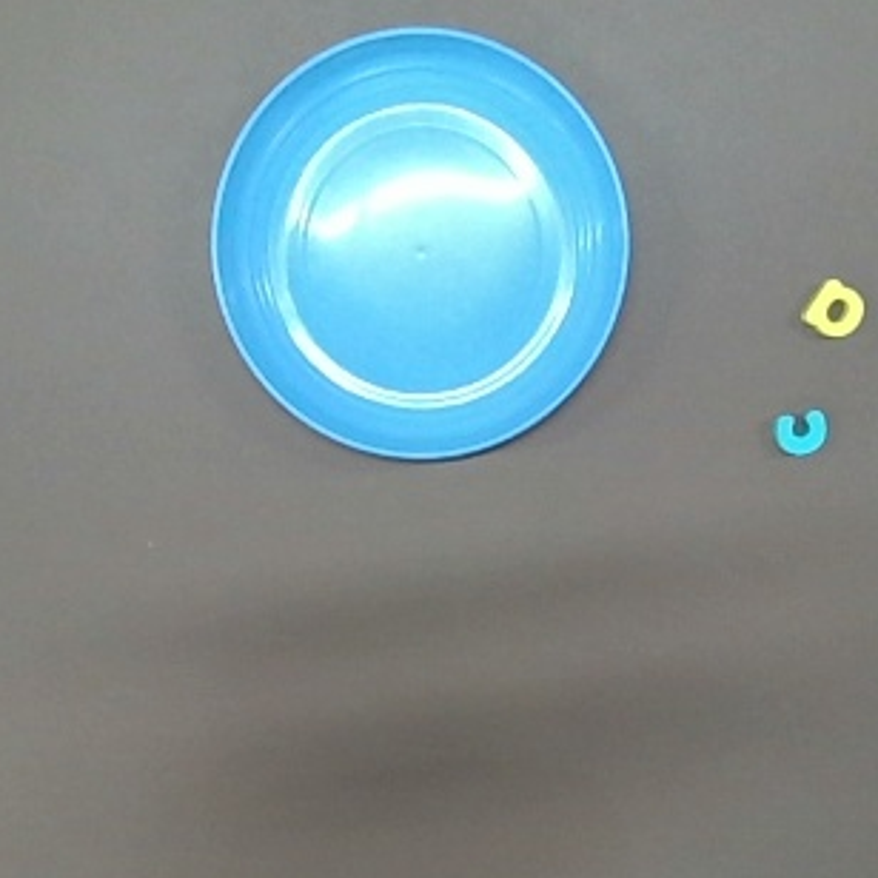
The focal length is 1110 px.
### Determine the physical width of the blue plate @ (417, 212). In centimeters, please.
About 19.9 centimeters.

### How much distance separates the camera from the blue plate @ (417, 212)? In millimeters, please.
About 537 millimeters.

